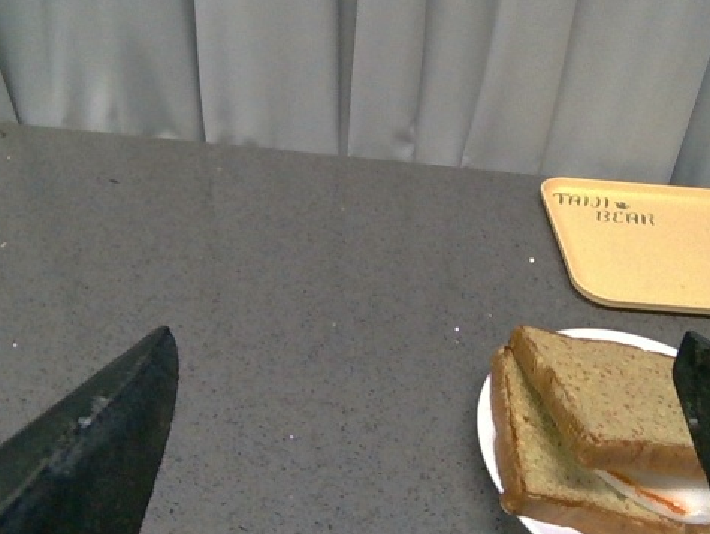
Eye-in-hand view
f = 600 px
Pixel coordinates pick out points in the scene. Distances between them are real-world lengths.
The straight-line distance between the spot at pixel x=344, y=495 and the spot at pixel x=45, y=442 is 31.8 cm.
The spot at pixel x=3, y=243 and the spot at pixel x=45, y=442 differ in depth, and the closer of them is the spot at pixel x=45, y=442.
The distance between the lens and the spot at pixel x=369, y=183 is 70.3 cm.
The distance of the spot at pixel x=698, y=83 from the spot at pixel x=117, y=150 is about 68.5 cm.
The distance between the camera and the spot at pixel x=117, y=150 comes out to 74.4 cm.
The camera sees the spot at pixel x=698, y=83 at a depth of 63.2 cm.
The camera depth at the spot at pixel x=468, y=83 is 67.8 cm.
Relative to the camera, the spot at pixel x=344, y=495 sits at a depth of 36.6 cm.
